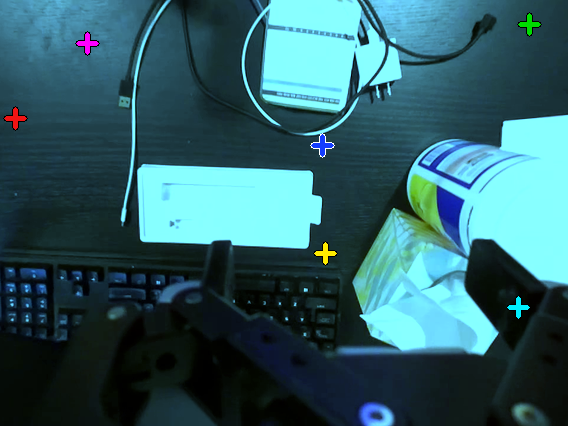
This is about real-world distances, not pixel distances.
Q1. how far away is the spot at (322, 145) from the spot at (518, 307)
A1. My estimate is 404 mm.

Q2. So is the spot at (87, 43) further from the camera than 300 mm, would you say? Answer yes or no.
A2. Yes.

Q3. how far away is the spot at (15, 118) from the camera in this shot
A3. It's roughly 513 mm from the lens.

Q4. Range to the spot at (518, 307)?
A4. Roughly 131 mm.

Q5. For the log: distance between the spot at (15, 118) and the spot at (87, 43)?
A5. roughly 128 mm

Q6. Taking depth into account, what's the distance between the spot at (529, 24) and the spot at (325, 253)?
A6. Best guess: 344 mm.

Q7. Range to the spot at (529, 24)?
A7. Roughly 487 mm.

